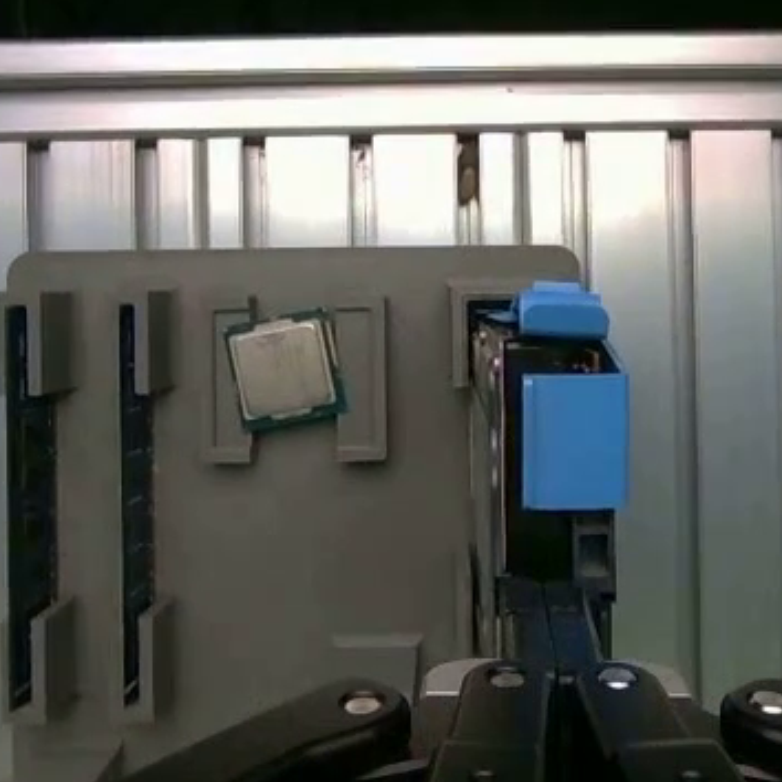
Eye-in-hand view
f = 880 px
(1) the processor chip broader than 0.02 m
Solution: Yes
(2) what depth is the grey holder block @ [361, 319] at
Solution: 0.308 m
